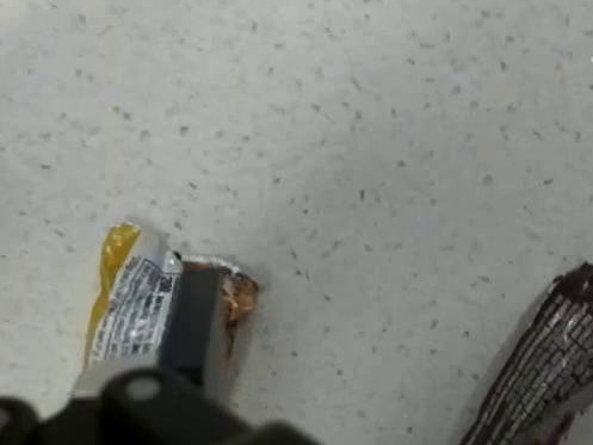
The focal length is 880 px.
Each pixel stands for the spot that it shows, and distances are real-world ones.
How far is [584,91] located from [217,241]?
119mm

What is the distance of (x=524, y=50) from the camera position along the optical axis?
256 mm

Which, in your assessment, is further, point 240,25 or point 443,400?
point 443,400

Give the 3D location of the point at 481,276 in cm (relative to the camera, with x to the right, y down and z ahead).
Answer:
(5.8, 1.7, 27.4)

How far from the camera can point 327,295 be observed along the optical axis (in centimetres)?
27.3

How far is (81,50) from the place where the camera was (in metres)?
0.25

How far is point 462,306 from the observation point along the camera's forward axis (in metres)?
0.28

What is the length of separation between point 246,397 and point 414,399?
0.05 m

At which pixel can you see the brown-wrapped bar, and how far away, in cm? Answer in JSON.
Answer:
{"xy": [553, 369], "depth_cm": 25.2}

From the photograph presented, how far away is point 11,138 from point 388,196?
0.11m

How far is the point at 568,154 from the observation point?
10.45 inches

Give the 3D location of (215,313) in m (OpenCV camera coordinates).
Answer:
(-0.013, 0.014, 0.140)

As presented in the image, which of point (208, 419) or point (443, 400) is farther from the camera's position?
point (443, 400)

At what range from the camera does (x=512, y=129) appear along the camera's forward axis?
10.32 inches

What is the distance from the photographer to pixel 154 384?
0.383ft

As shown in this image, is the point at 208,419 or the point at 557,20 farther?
the point at 557,20

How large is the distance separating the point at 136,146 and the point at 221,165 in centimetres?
2.6

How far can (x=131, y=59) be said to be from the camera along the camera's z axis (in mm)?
251
